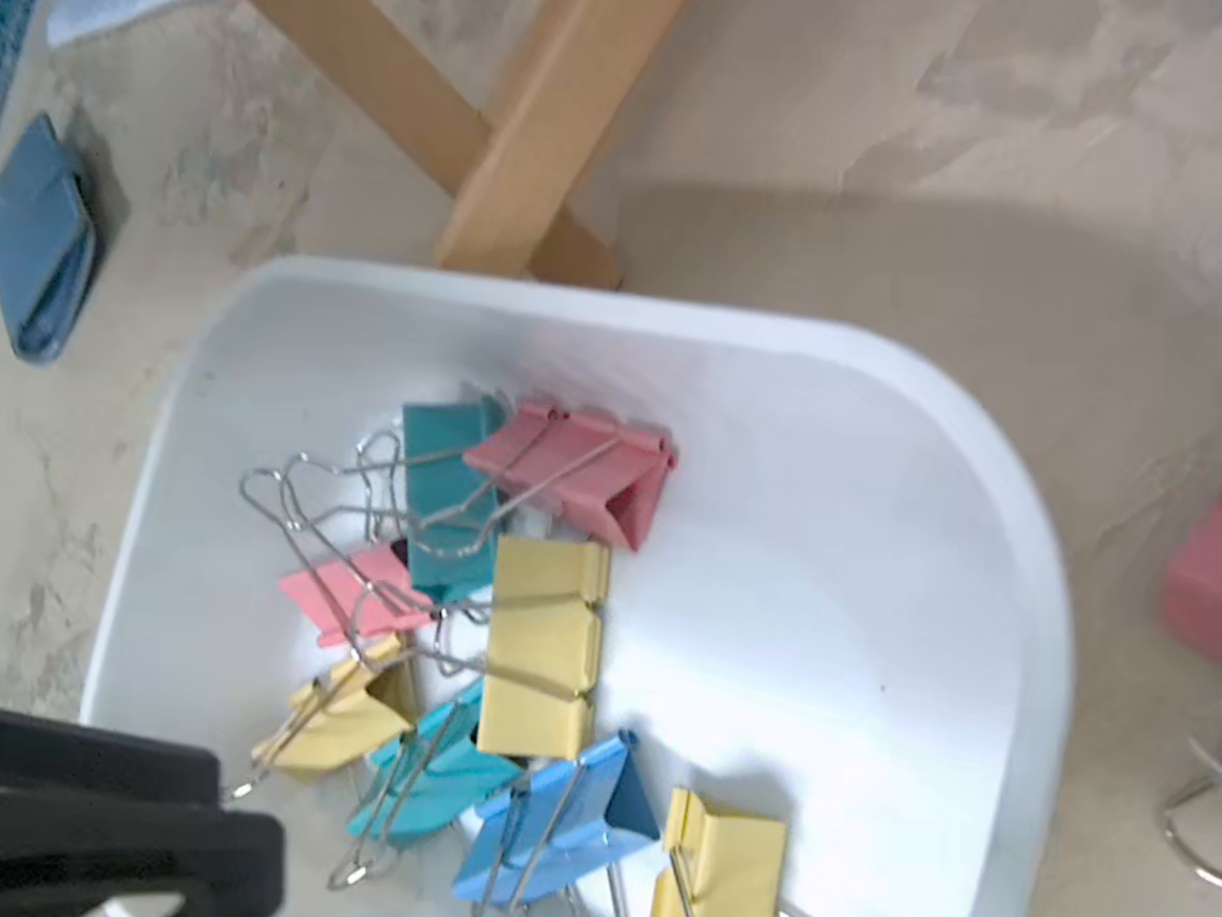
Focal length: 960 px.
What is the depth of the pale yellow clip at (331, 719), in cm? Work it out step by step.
Physical size ≈ 5.4 cm
Endpoints: (257, 762), (410, 676)
Size in the image = √((410 - 257)² + (762 - 676)²) = 176 px
Depth = focal length · physical size / size in the image = 960 · 5.4 / 176 = 29.5 cm
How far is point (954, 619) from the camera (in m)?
0.199
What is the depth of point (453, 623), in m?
0.279
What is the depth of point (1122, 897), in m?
0.175
